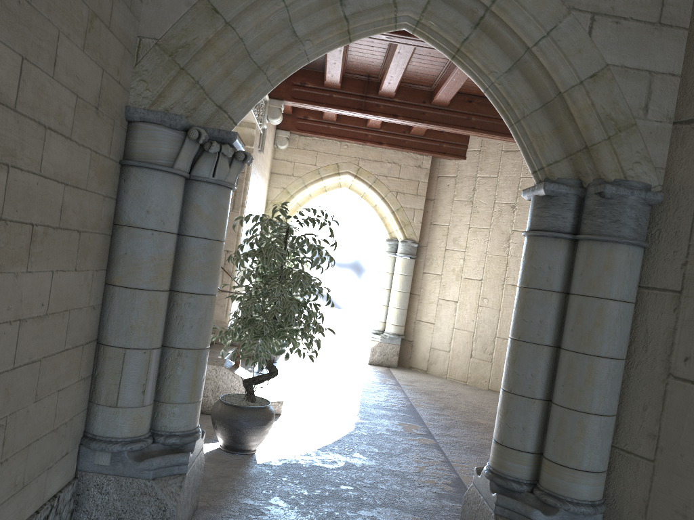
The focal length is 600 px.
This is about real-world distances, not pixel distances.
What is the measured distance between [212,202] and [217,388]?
7.81 feet

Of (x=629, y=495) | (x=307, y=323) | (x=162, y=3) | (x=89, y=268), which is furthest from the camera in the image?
(x=307, y=323)

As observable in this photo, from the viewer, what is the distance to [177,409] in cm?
249

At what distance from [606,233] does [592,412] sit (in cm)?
72

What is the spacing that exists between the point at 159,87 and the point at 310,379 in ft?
15.1

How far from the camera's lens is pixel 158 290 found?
2.35 meters

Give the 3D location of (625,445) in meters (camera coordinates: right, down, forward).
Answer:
(1.15, 0.65, 2.49)

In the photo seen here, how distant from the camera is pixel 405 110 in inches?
257

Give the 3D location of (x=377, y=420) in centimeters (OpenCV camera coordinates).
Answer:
(26, 114, 517)

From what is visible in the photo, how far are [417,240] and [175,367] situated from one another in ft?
19.8

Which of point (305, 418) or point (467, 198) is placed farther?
point (467, 198)

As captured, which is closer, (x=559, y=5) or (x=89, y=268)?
(x=89, y=268)

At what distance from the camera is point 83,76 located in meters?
1.86

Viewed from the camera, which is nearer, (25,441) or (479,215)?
(25,441)

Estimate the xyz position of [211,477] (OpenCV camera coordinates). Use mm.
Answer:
(-746, 1048, 3312)

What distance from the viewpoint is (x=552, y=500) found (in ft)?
7.99

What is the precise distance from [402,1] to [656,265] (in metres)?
1.51

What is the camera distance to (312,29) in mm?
2475

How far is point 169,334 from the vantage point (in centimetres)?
247

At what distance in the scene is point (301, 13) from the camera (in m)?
2.42

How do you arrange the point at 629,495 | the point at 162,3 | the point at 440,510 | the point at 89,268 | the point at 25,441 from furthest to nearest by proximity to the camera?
the point at 440,510 → the point at 629,495 → the point at 162,3 → the point at 89,268 → the point at 25,441

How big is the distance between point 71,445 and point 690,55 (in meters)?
2.87

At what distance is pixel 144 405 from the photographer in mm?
2377
